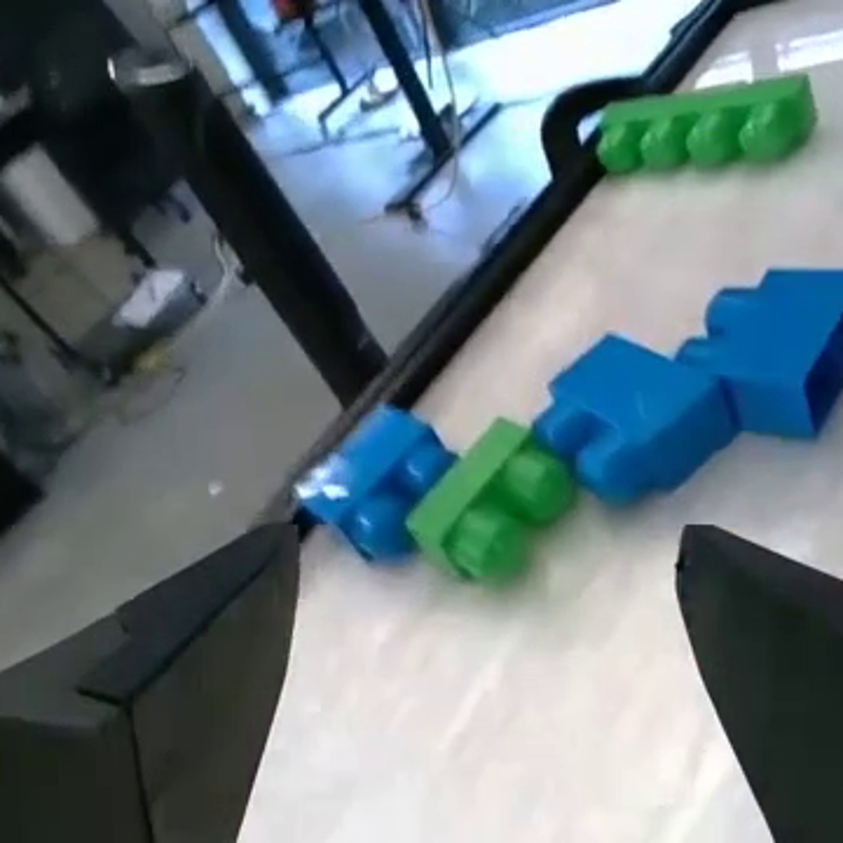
Sorting detections by x descending, would the blue block at (638, 420) come before or after an object sitting exactly at the image centre?
A: after
B: before
B
For the blue block at (638, 420) to have a larger x coordinate than the green block at (502, 492), which way must the x-axis increase across the image: left or right?
A: left
B: right
B
